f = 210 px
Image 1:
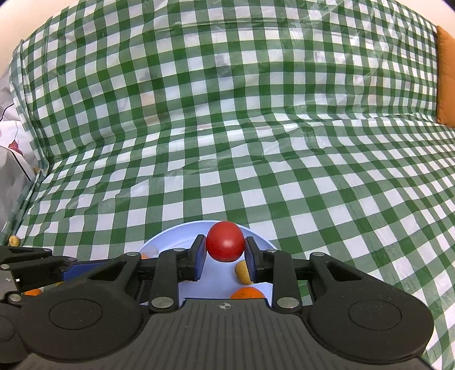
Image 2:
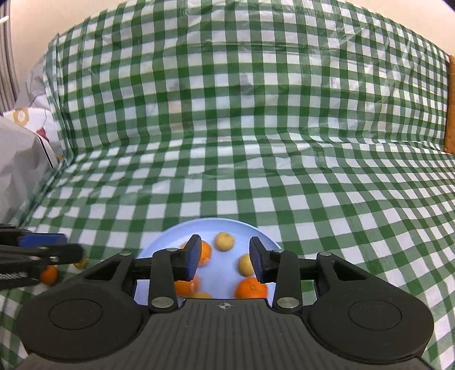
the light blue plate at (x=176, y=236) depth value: 28.9 cm
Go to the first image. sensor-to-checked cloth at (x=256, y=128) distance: 43.7 cm
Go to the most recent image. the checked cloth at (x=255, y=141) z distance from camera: 49.4 cm
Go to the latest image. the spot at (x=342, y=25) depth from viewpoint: 38.2 cm
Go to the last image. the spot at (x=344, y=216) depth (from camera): 32.0 cm
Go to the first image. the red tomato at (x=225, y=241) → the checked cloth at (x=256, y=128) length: 35.2 cm
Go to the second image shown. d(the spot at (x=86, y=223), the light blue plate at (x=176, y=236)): 19.0 cm
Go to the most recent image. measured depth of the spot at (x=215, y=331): 4.6 cm
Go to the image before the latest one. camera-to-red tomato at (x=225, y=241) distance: 13.3 cm
